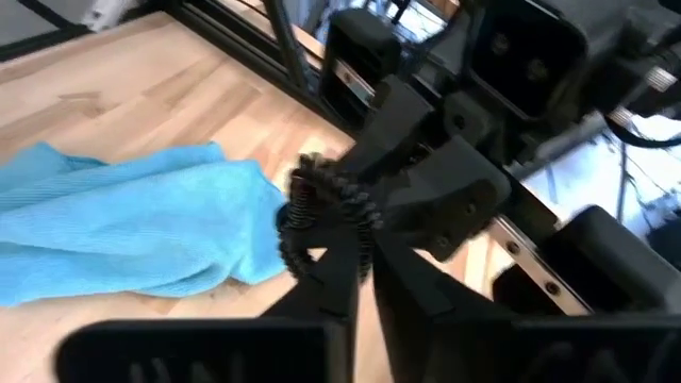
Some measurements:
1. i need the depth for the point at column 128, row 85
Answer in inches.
15.0
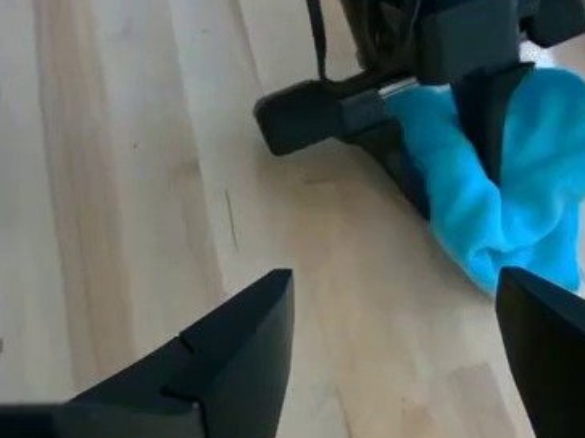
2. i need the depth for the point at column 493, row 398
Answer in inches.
10.8
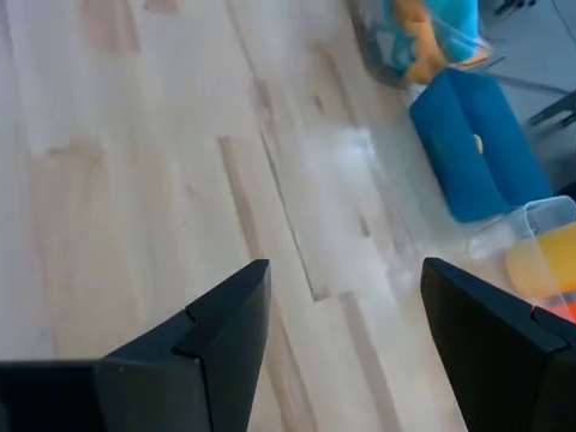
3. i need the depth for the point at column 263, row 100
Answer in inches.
14.9
